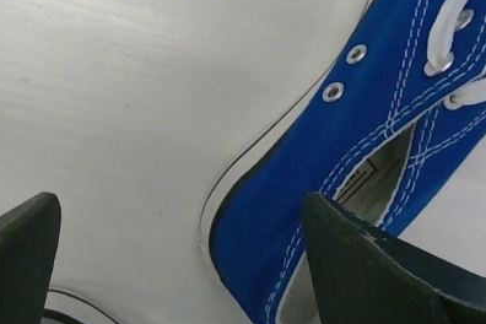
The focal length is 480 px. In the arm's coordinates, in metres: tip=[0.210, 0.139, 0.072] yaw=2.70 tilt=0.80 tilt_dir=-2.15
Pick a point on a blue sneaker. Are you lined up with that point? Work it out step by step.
Blue sneaker: at (470, 30)
Where the gripper would land if it went straight down: (161, 178)
Gap right in the image: about 0.101 m
Gap up in the image: about 0.058 m
Image right, in the arm's axes = (cos(yaw), sin(yaw)) = (cos(2.70), sin(2.70)) = (-0.904, 0.427)
Image up, in the arm's axes = (-sin(yaw), cos(yaw)) = (-0.427, -0.904)
Move = gap right * image right + gap up * image up = 0.101 * (-0.904, 0.427) + 0.058 * (-0.427, -0.904) = (-0.116, -0.009) m
Goal = tip + move = (0.210, 0.139) + (-0.116, -0.009) = (0.094, 0.130) m
Distance to move = sqrt((-0.116)^2 + (-0.009)^2) = 0.116 m
Lined up (within 0.02 m)? 0.116 >= 0.02, so no
